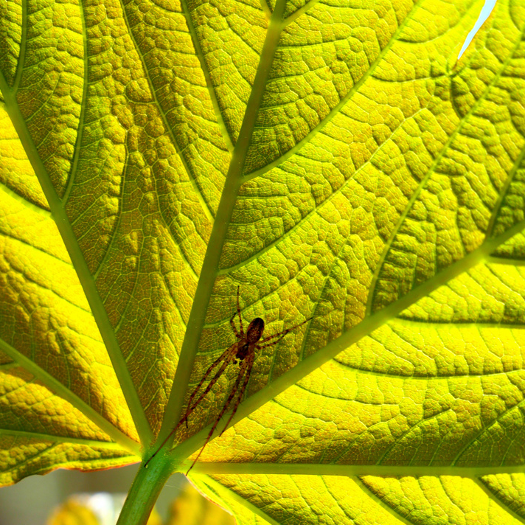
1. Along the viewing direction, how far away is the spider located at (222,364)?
It's roughly 113 mm from the lens.
